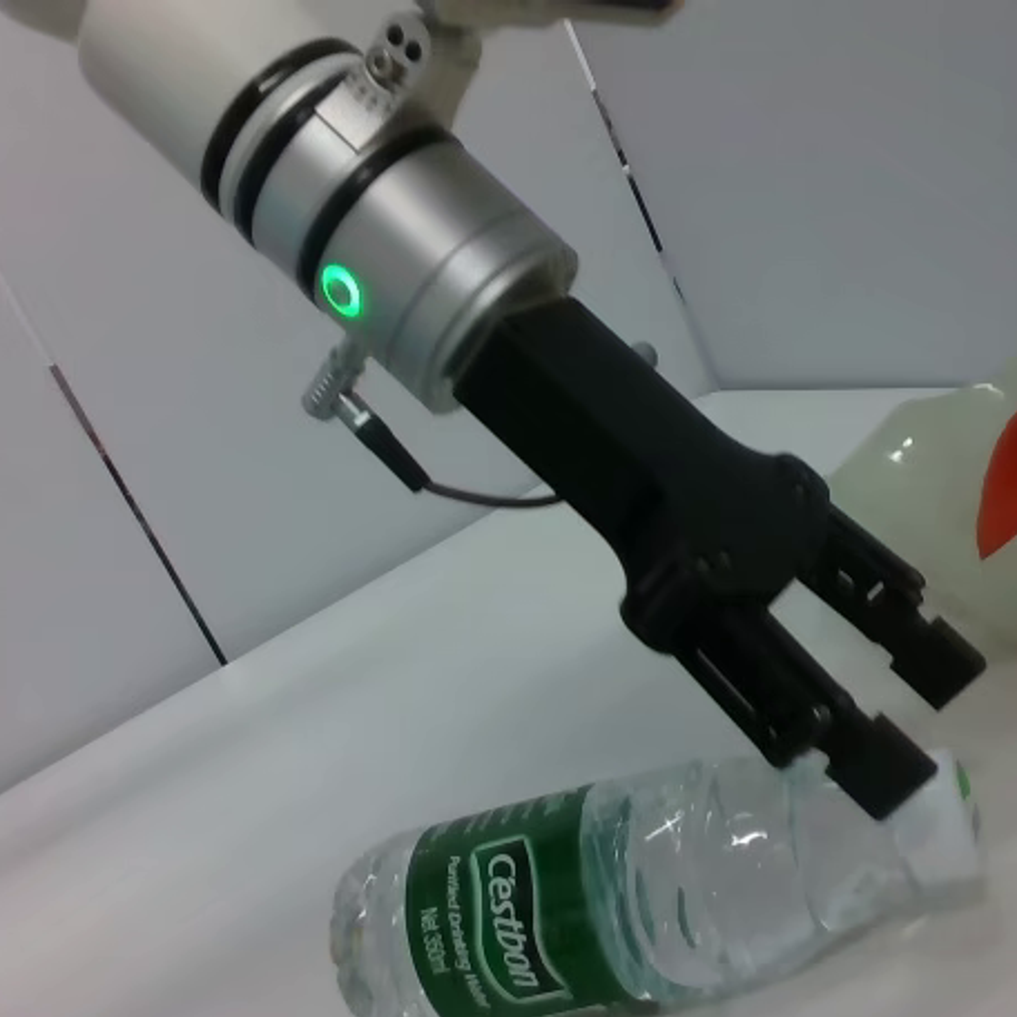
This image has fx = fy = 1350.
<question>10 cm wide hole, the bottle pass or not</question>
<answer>Yep.</answer>
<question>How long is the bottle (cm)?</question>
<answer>The overall length of the bottle works out to 17.5 cm.</answer>
